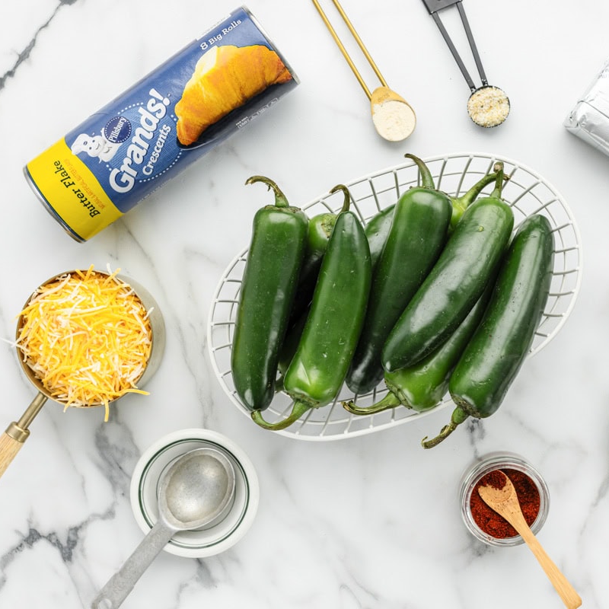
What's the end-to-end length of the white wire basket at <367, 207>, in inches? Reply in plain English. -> At full length, the white wire basket at <367, 207> measures close to 11.2 inches.
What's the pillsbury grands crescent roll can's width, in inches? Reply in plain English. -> To fit around the pillsbury grands crescent roll can, the fingers should spread 2.5 inches.
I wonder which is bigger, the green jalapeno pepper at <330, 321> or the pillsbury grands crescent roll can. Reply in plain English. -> Between the pillsbury grands crescent roll can and the green jalapeno pepper at <330, 321>, the bigger item is the pillsbury grands crescent roll can.
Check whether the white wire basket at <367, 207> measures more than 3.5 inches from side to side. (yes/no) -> yes
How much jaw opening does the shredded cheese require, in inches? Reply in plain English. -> Side to side, the width of the shredded cheese is about 3.6 inches.
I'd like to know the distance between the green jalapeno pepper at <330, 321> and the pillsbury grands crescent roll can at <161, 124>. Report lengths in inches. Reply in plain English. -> Measured in 3D, the distance from the green jalapeno pepper at <330, 321> to the pillsbury grands crescent roll can at <161, 124> is 7.4 inches.
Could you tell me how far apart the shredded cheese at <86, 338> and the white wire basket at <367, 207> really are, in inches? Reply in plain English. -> Measured in 3D, the distance from the shredded cheese at <86, 338> to the white wire basket at <367, 207> is 8.6 inches.
